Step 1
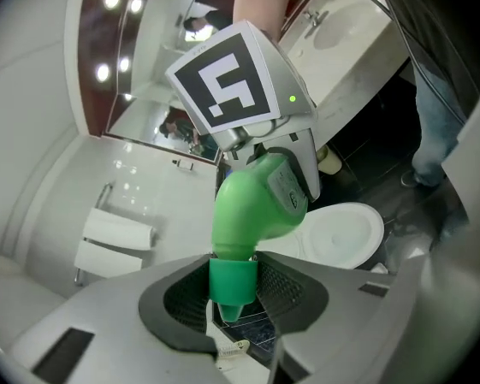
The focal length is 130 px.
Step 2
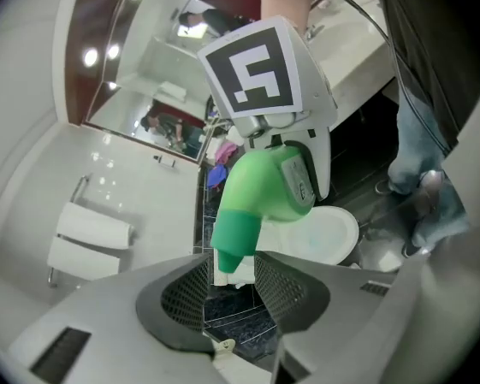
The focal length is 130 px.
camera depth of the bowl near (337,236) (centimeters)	63.6
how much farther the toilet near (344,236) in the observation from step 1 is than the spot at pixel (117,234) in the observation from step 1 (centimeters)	16.6
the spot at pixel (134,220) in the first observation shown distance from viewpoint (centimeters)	56.6
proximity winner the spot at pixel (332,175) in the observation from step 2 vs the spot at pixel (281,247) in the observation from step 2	spot at pixel (281,247) in the observation from step 2
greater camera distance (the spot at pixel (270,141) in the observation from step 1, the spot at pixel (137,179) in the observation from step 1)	spot at pixel (137,179) in the observation from step 1
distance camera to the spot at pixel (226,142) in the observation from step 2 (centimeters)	89.8
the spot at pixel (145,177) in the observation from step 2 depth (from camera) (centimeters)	74.9
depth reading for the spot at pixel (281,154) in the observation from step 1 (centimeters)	13.6
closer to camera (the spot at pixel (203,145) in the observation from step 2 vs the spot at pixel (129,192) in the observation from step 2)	spot at pixel (129,192) in the observation from step 2
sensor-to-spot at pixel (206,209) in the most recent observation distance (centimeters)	95.9
